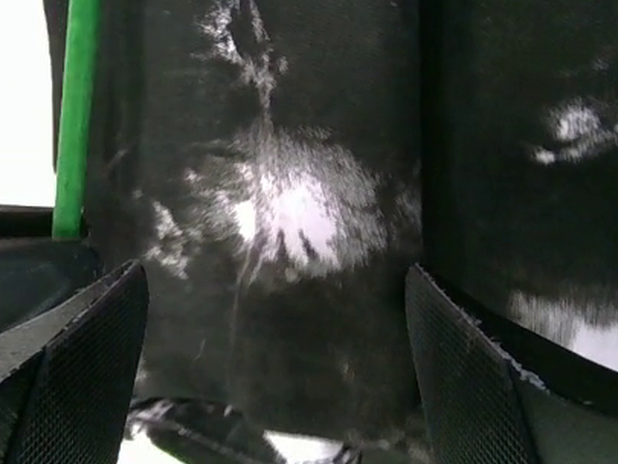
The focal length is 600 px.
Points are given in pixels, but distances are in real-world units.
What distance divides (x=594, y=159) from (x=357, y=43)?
2.44 inches

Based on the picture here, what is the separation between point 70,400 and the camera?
0.10 m

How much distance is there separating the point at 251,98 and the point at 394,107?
4.3cm

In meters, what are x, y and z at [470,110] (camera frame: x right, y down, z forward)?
(0.040, -0.030, 0.150)

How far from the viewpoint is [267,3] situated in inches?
6.26

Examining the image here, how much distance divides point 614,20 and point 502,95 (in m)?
0.03

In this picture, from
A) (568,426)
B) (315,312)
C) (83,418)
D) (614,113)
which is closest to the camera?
(568,426)

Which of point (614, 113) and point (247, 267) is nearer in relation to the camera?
point (614, 113)

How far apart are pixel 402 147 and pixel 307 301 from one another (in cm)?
4.9

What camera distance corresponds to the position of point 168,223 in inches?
7.57

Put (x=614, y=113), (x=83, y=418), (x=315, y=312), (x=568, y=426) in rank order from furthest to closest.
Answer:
(x=315, y=312) → (x=614, y=113) → (x=83, y=418) → (x=568, y=426)

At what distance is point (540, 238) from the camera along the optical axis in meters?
0.14

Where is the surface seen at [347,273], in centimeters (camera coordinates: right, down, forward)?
(1.0, 1.1, 16.2)

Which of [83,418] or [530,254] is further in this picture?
[530,254]

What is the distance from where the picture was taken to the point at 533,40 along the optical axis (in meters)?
0.14

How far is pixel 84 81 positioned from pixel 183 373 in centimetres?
9.9

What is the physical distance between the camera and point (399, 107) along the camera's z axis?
15.2 cm

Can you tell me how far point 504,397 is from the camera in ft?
0.29

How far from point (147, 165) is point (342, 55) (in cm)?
7.6

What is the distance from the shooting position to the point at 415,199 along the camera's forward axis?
157 millimetres

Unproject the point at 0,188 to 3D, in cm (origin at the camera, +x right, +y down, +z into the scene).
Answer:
(-15.3, -2.1, 28.8)

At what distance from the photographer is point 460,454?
4.28 inches

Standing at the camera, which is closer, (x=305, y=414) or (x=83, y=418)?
(x=83, y=418)
